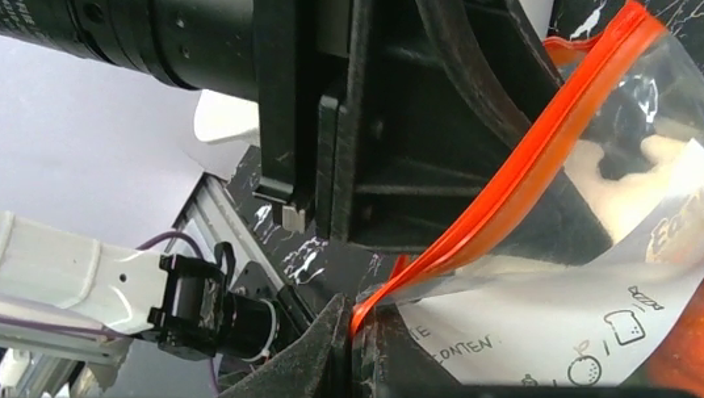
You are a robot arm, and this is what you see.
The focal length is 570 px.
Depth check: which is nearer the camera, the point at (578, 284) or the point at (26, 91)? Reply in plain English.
Should be the point at (578, 284).
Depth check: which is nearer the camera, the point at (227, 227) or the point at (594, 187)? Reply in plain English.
Should be the point at (594, 187).
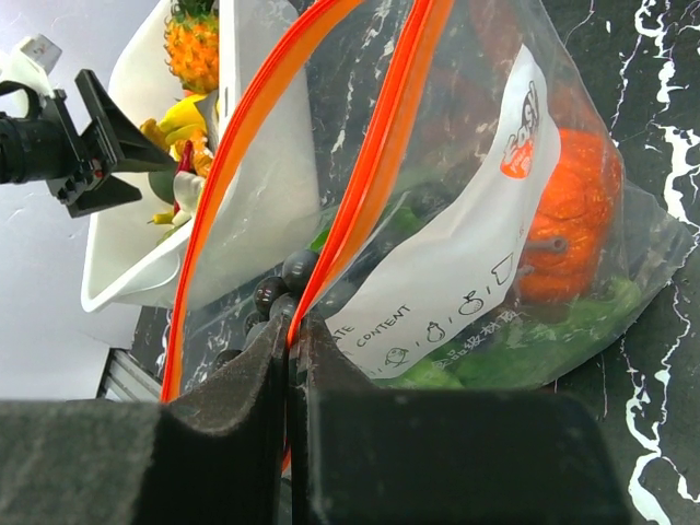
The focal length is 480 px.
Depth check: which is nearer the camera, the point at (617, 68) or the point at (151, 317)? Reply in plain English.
Should be the point at (617, 68).
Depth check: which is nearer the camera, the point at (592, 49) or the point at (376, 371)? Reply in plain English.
Should be the point at (376, 371).
